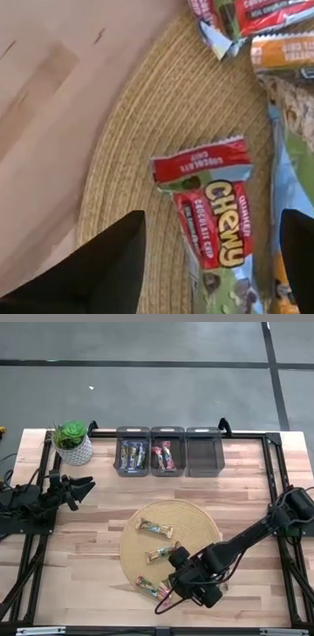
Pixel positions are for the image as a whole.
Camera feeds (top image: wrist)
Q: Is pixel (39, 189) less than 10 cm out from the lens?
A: no
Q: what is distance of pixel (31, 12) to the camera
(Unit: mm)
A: 169 mm
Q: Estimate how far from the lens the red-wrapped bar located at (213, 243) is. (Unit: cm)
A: 14.6 cm
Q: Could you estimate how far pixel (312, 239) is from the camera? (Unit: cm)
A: 8.0 cm
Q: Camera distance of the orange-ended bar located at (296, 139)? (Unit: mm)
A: 141 mm
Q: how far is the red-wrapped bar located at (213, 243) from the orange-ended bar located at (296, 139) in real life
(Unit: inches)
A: 2.1 in
